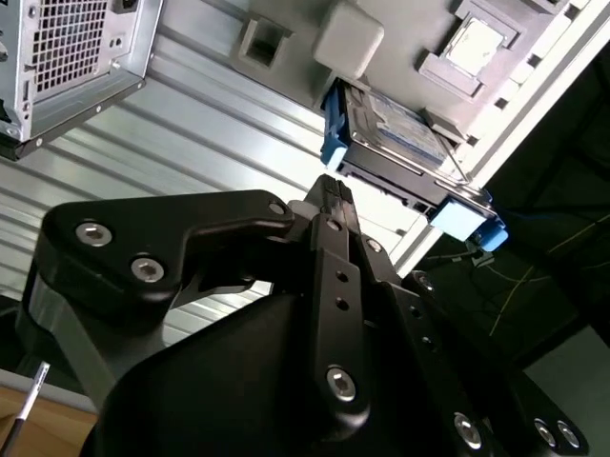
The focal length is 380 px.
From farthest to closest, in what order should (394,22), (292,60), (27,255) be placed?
(27,255)
(292,60)
(394,22)

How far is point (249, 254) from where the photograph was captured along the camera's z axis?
111mm

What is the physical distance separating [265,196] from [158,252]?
0.048m

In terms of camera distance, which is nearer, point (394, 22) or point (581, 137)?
point (394, 22)

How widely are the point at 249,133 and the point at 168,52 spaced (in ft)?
0.322

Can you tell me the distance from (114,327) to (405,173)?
0.174 meters

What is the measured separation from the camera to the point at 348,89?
28.4 cm

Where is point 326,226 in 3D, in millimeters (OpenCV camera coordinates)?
(7, 0, 120)

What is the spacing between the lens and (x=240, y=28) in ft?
1.031

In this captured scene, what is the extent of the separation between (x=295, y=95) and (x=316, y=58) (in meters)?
0.153

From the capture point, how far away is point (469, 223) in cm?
22.2

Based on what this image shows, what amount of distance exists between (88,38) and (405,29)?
9.18 inches

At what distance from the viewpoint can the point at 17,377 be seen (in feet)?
2.914

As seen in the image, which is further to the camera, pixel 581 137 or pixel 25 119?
pixel 581 137

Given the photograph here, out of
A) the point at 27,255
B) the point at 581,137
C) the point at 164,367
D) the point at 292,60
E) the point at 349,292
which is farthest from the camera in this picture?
the point at 581,137

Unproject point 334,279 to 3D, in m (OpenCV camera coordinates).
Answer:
(0.007, 0.013, 0.092)

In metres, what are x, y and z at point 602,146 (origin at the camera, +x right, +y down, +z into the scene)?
(0.934, -0.252, 1.163)

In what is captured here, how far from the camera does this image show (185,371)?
62mm

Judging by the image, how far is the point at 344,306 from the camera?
87 mm

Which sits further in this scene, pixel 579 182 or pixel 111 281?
pixel 579 182

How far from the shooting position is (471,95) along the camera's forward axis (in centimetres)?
31.7

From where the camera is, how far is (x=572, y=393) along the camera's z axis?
1.540 m

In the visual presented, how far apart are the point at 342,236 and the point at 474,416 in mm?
64
